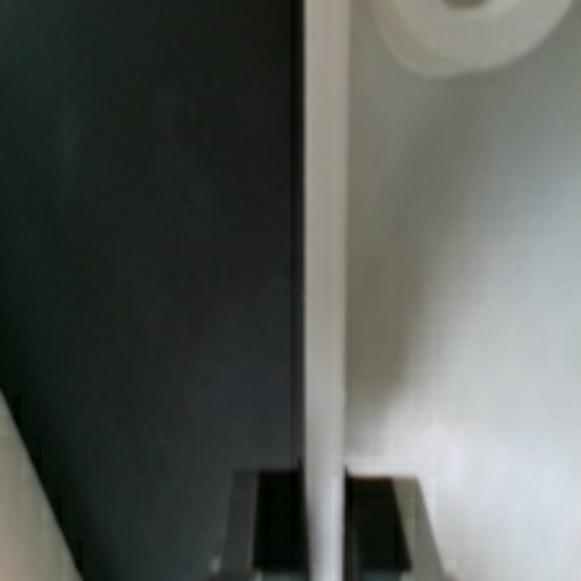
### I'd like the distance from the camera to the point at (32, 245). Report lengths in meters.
0.140

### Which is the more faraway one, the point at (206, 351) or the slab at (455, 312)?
point at (206, 351)

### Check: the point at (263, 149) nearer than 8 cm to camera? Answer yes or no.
No

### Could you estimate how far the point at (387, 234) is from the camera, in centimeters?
8.4

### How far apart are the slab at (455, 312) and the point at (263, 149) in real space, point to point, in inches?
2.4

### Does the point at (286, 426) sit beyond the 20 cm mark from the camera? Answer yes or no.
No

